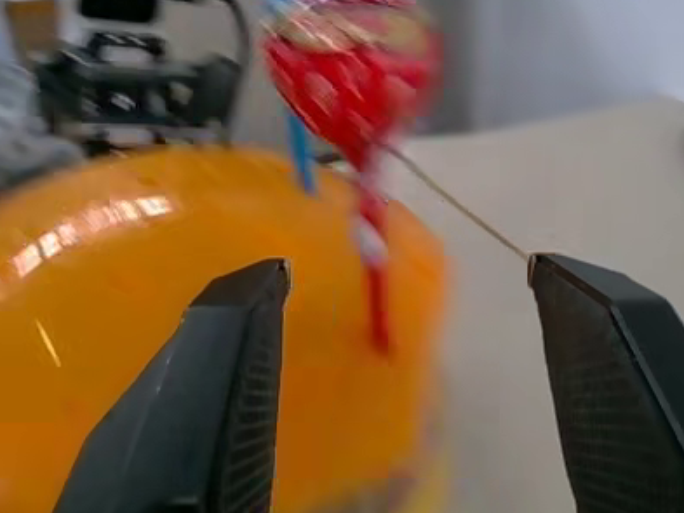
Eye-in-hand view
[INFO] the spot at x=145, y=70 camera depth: 33.0 centimeters
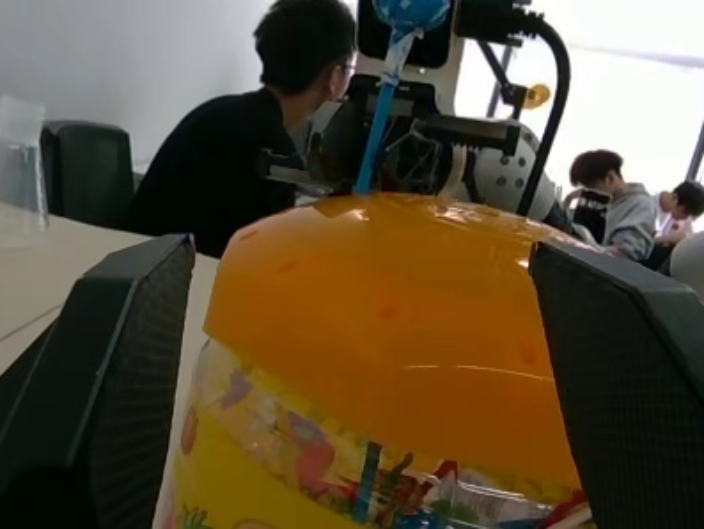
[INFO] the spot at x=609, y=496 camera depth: 8.0 centimeters
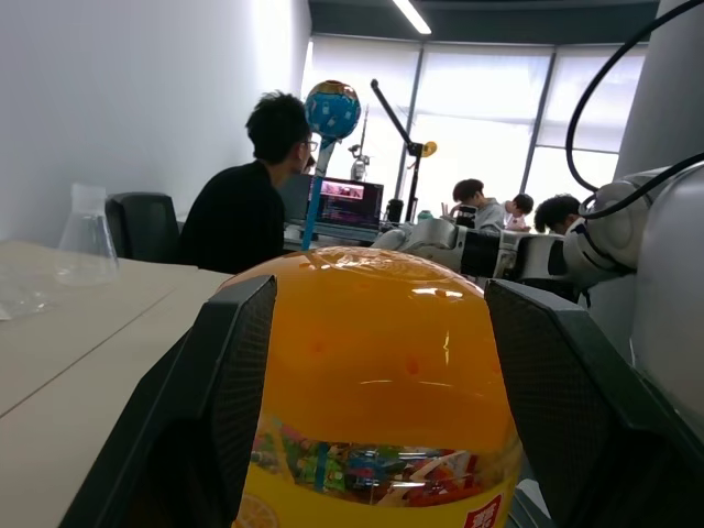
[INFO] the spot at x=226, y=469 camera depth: 6.6 centimeters
